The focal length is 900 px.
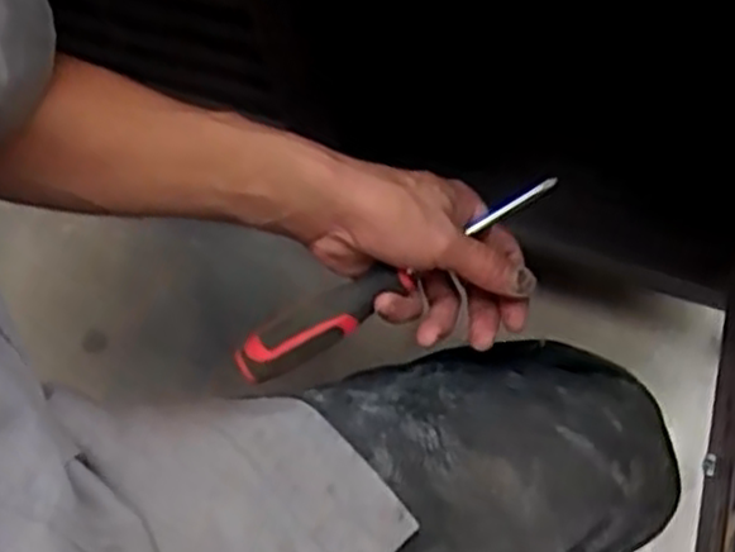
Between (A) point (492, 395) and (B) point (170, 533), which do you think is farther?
(A) point (492, 395)

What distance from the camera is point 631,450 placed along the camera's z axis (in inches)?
20.73

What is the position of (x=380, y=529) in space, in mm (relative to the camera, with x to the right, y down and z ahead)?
(7, 139, 492)

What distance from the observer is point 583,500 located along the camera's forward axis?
50.8cm

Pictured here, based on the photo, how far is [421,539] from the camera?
50.0 cm

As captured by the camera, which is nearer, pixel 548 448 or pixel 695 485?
pixel 548 448

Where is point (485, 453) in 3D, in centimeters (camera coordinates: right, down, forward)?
(6.6, 10.0, 50.6)

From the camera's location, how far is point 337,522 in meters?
0.490

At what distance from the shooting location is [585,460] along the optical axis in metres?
0.516

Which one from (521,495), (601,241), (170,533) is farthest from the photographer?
(601,241)

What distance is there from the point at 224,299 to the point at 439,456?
1.251 feet

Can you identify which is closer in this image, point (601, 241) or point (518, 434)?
point (518, 434)

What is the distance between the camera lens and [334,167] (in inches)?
18.80

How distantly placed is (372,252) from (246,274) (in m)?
0.354

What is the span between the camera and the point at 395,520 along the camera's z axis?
0.494 metres

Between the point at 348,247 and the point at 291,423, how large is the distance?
0.342 ft

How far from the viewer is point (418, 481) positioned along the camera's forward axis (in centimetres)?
49.9

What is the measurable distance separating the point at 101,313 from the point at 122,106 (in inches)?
17.05

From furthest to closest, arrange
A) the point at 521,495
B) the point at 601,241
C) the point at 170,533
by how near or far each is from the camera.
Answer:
the point at 601,241 → the point at 521,495 → the point at 170,533

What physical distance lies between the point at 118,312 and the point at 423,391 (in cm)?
42.2

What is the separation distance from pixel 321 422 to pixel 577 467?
5.85 inches

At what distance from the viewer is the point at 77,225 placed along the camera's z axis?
0.907 metres

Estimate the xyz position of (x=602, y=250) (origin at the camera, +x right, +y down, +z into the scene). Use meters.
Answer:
(0.184, -0.020, 0.700)
